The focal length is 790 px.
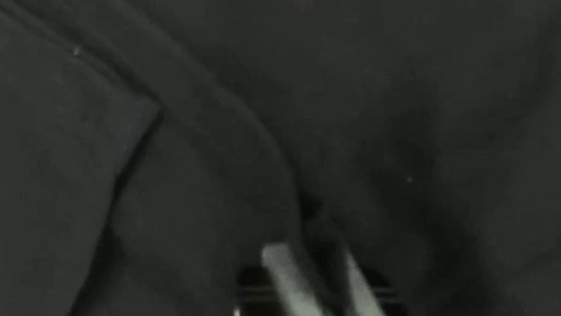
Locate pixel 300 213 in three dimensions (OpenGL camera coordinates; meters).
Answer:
(0.005, -0.014, -0.206)

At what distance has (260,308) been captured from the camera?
5.99 inches

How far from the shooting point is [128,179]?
0.208m

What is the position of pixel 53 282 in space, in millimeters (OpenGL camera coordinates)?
(-64, -35, -214)

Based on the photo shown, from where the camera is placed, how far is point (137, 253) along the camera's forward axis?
209 millimetres

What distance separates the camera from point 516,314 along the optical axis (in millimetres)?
195

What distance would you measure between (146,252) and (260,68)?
5.7 centimetres

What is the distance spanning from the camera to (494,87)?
7.61 inches

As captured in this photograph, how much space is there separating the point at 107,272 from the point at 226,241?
3.6cm

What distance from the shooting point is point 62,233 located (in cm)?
21.3

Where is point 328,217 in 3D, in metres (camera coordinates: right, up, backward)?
(0.012, -0.015, -0.206)

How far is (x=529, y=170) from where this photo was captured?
0.629ft

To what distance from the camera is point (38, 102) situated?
0.210m

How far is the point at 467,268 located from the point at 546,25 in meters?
0.058

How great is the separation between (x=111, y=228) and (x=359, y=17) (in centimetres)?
8.4

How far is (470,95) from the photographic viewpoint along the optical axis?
0.195 m
